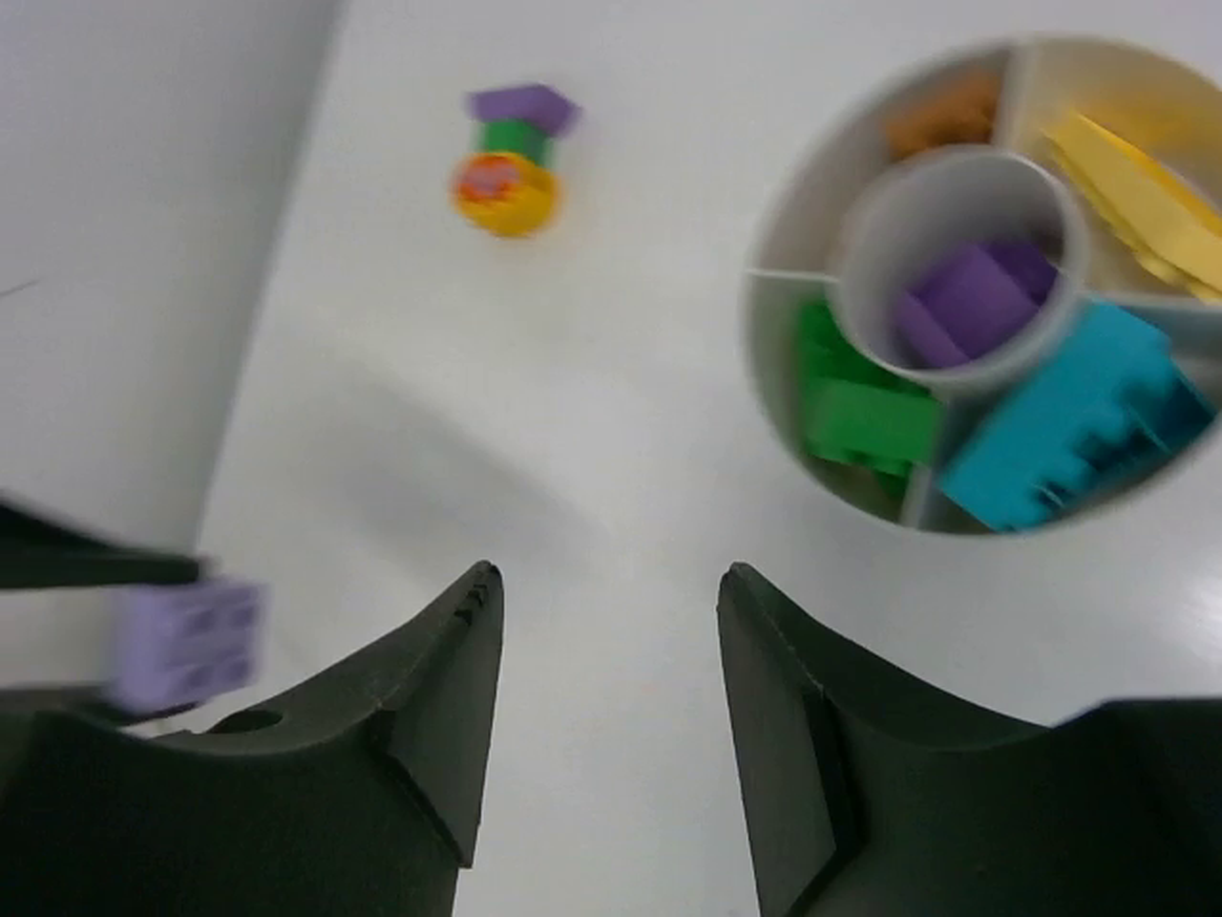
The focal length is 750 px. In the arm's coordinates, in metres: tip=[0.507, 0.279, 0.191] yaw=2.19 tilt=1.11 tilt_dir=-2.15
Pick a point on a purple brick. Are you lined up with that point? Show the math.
Purple brick: at (188, 639)
Going straight down, the gripper lands at: (906, 572)
Gap right in the image ≈ -0.127 m
Gap up in the image ≈ -0.015 m
Image right, in the arm's axes = (cos(yaw), sin(yaw)) = (cos(2.19), sin(2.19)) = (-0.580, 0.814)
Image up, in the arm's axes = (-sin(yaw), cos(yaw)) = (-0.814, -0.580)
Move = gap right · image right + gap up · image up = -0.127 · (-0.580, 0.814) + (-0.015) · (-0.814, -0.580) = (0.086, -0.095) m
New position = tip + move = (0.507, 0.279) + (0.086, -0.095) = (0.593, 0.184) m
Distance to move = √(0.086² + (-0.095)²) = 0.128 m
Lined up (within 0.02 m)? 0.128 ≥ 0.02, so no
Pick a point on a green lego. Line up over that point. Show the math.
Green lego: at (520, 138)
Going straight down, the gripper lands at: (906, 572)
Gap right in the image ≈ -0.194 m
Gap up in the image ≈ 0.253 m
Image right, in the arm's axes = (cos(yaw), sin(yaw)) = (cos(2.19), sin(2.19)) = (-0.580, 0.814)
Image up, in the arm's axes = (-sin(yaw), cos(yaw)) = (-0.814, -0.580)
Move = gap right · image right + gap up · image up = -0.194 · (-0.580, 0.814) + 0.253 · (-0.814, -0.580) = (-0.093, -0.305) m
New position = tip + move = (0.507, 0.279) + (-0.093, -0.305) = (0.414, -0.026) m
Distance to move = √((-0.093)² + (-0.305)²) = 0.319 m
Lined up before moving (within 0.02 m)? 0.319 ≥ 0.02, so no
